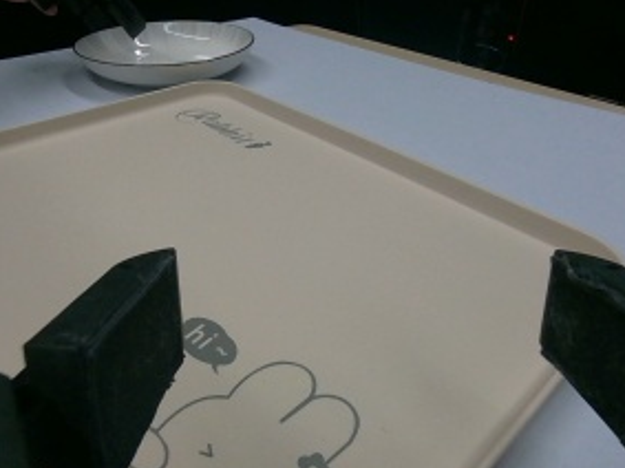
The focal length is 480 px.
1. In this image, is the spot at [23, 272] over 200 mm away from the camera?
yes
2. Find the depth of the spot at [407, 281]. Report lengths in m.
approx. 0.237 m
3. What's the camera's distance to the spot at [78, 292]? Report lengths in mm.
approx. 231 mm
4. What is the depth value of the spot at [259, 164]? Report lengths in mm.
approx. 340 mm
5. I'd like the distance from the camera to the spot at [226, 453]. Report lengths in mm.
approx. 164 mm
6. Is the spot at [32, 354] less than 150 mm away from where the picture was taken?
yes
